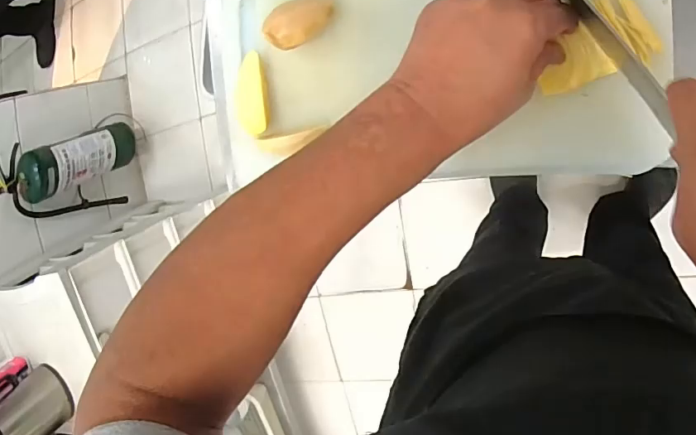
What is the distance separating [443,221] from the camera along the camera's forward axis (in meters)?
1.305

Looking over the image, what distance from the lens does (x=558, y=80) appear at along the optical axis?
362 mm

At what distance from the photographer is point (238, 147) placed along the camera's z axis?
1.560 ft

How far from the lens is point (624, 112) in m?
0.361

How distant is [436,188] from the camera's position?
131.6 centimetres

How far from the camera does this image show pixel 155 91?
63.43 inches

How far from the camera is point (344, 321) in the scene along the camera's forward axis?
1523 mm

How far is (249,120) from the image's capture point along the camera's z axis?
454mm

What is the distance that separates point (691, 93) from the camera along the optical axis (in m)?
0.241
